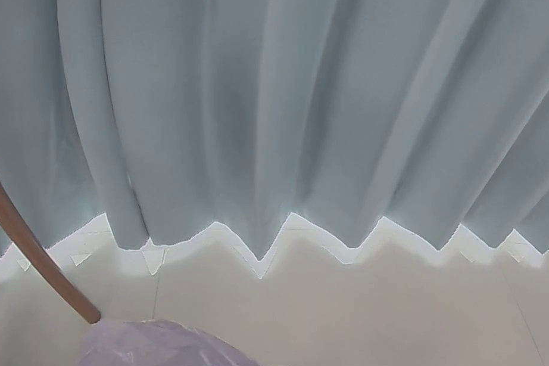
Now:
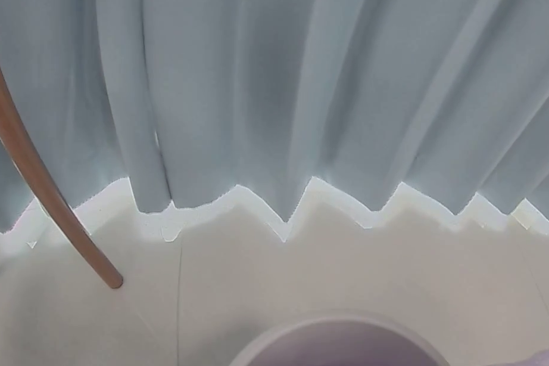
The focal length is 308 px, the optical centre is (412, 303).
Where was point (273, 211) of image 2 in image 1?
[248, 248]
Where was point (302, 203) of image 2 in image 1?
[279, 239]
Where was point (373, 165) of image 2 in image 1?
[346, 201]
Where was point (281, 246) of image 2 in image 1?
[258, 283]
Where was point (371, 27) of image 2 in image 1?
[335, 61]
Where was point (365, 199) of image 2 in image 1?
[342, 235]
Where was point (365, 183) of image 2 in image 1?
[340, 219]
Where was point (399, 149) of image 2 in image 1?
[372, 185]
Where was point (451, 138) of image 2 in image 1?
[429, 171]
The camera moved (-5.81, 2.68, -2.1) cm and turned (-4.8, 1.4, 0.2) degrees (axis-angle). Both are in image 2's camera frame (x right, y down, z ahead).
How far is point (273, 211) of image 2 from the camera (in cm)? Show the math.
In image 1: (248, 248)
Lens distortion: too large to triangulate
Depth ≈ 53.8 cm
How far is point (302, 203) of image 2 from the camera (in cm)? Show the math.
In image 1: (279, 239)
Lens distortion: too large to triangulate
Depth ≈ 59.9 cm
